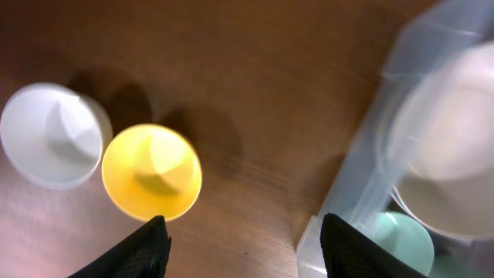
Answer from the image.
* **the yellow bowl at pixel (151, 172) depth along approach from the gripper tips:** 8.4 in
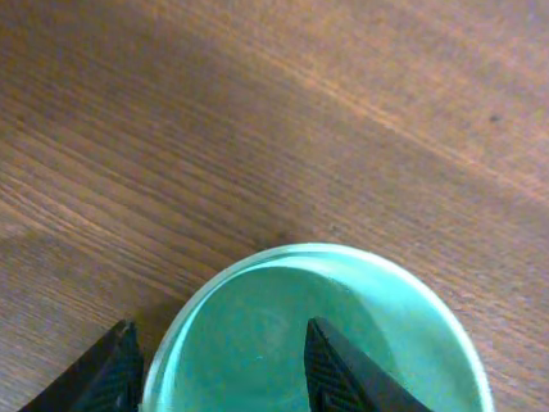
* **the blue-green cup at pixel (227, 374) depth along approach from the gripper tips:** 1.8 in
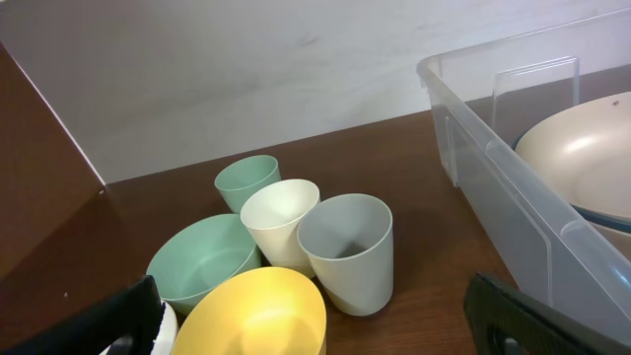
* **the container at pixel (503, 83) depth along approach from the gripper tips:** 13.4 in
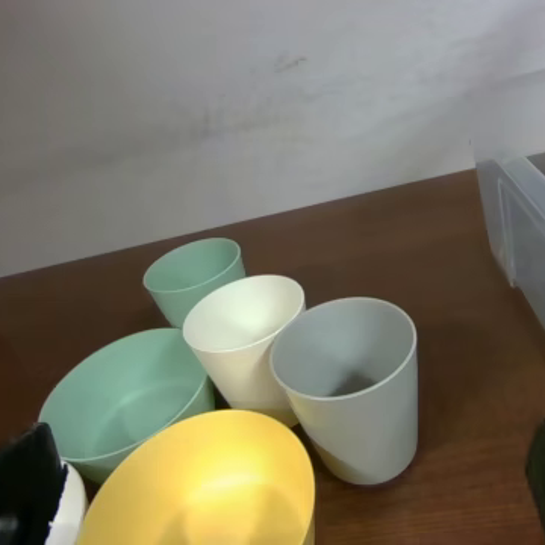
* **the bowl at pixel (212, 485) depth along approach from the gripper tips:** 5.3 in
